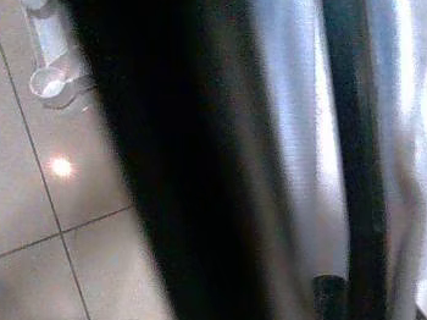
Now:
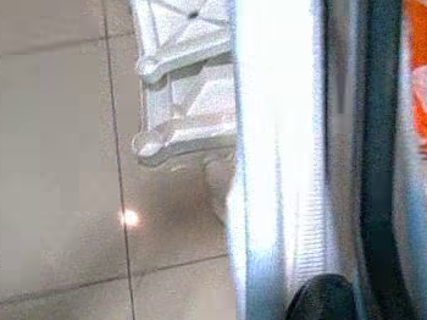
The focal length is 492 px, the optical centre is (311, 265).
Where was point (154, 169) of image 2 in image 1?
[62, 111]
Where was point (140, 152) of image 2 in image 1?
[43, 93]
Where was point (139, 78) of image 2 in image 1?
[21, 4]
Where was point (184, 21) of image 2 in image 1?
out of view
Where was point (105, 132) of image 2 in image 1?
out of view
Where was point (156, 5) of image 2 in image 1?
out of view
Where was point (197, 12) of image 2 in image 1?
out of view
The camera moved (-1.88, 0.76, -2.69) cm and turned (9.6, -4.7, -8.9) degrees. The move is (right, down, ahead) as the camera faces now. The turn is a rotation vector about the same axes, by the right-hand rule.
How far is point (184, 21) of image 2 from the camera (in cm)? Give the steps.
Match in image 1: out of view, so can't triangulate
Estimated depth ≈ 96.4 cm
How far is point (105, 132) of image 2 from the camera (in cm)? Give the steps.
Match in image 1: out of view, so can't triangulate
Estimated depth ≈ 94.2 cm
